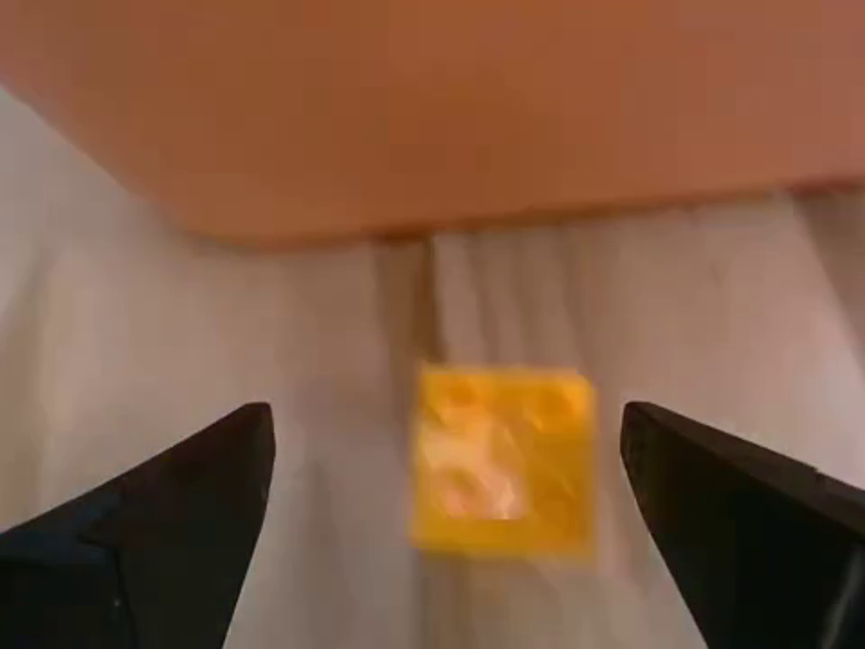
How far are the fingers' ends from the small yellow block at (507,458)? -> ~0.4 inches
